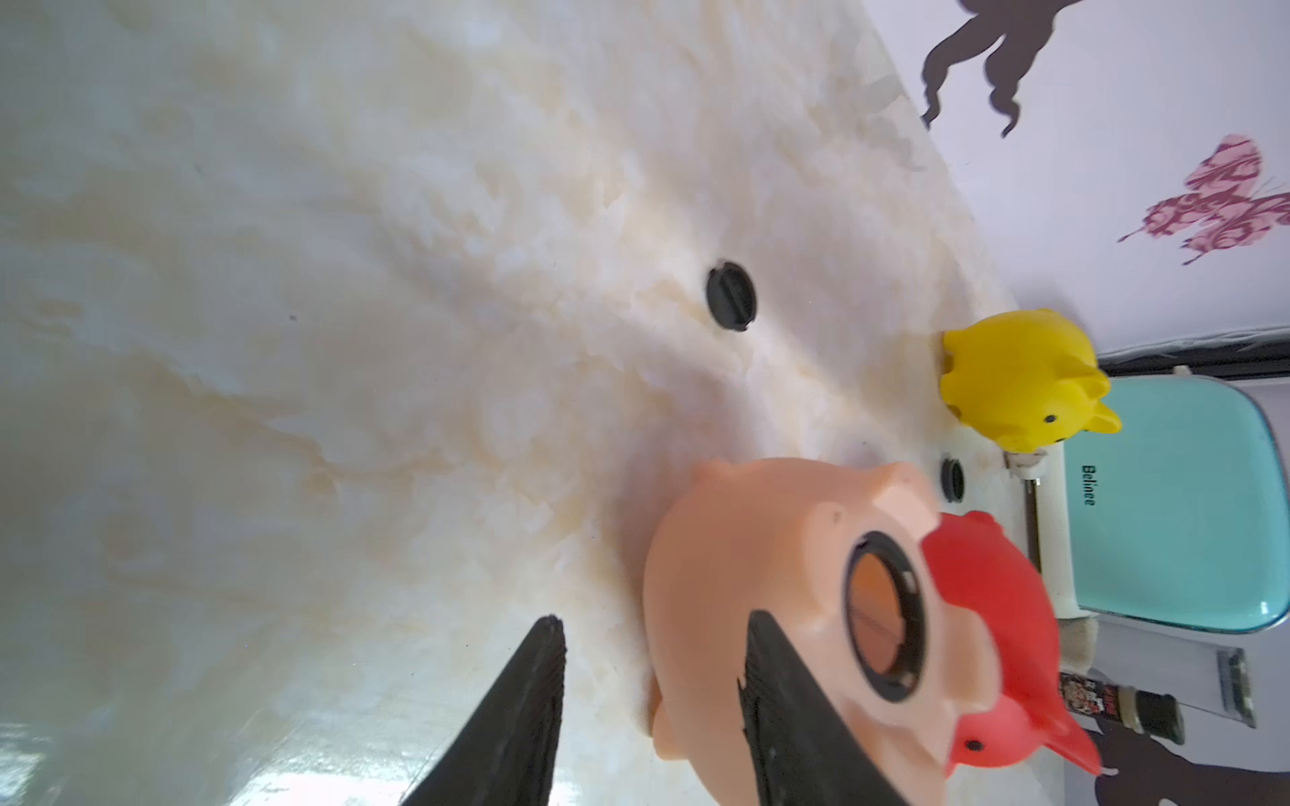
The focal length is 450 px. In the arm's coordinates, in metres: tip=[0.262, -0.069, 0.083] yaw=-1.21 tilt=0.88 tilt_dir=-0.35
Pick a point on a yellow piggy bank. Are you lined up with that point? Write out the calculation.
Yellow piggy bank: at (1019, 381)
Where the gripper would land, going straight down: (506, 571)
Offset right in the image ≈ 0.397 m
Offset up in the image ≈ 0.094 m
Image right, in the arm's axes = (cos(yaw), sin(yaw)) = (cos(-1.21), sin(-1.21)) = (0.353, -0.936)
Image up, in the arm's axes = (-sin(yaw), cos(yaw)) = (0.936, 0.353)
Move = offset right · image right + offset up · image up = 0.397 · (0.353, -0.936) + 0.094 · (0.936, 0.353) = (0.228, -0.338) m
New position = tip + move = (0.262, -0.069) + (0.228, -0.338) = (0.490, -0.407) m
Length of the move = √(0.228² + (-0.338)²) = 0.408 m
Lined up (within 0.02 m)? 0.408 ≥ 0.02, so no
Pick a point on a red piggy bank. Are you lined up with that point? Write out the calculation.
Red piggy bank: at (992, 592)
Where the gripper would land, going straight down: (506, 571)
Offset right in the image ≈ 0.204 m
Offset up in the image ≈ -0.023 m
Image right, in the arm's axes = (cos(yaw), sin(yaw)) = (cos(-1.21), sin(-1.21)) = (0.353, -0.936)
Image up, in the arm's axes = (-sin(yaw), cos(yaw)) = (0.936, 0.353)
Move = offset right · image right + offset up · image up = 0.204 · (0.353, -0.936) + (-0.023) · (0.936, 0.353) = (0.050, -0.199) m
New position = tip + move = (0.262, -0.069) + (0.050, -0.199) = (0.312, -0.268) m
Length of the move = √(0.050² + (-0.199)²) = 0.205 m
Lined up (within 0.02 m)? 0.205 ≥ 0.02, so no
